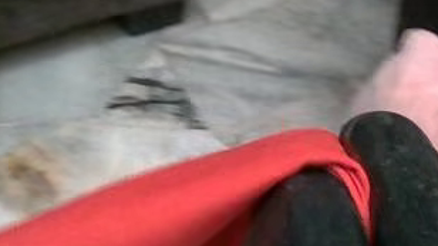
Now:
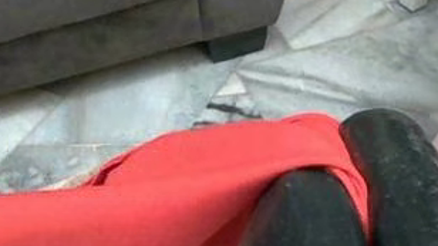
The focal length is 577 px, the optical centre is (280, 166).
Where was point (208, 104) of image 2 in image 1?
[128, 79]
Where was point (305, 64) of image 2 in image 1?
[225, 36]
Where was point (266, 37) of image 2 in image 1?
[184, 10]
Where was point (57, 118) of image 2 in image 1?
out of view
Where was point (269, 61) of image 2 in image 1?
[189, 34]
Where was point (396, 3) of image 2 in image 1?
out of view
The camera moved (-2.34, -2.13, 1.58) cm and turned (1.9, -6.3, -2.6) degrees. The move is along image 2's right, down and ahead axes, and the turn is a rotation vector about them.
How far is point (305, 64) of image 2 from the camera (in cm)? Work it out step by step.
In image 1: (225, 36)
Lens distortion: small
Corrected for the turn = (225, 36) rotated by (-1.9, 6.3, 2.6) degrees = (294, 56)
Shift in x = 294 - 305 = -11 px
Pixels from centre = 294 - 280 = 14 px
Depth = (focal length * move right - pixels from centre * move ahead) / shift = (577 * (-2.34) - 14 * 1.58) / (-11) = (-1350.18 - 22.12) / (-11) = -1372.3 / (-11) = 124.8 cm
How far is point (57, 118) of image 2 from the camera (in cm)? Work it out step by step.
In image 1: out of view, so can't triangulate
Depth by eye: about 117.1 cm
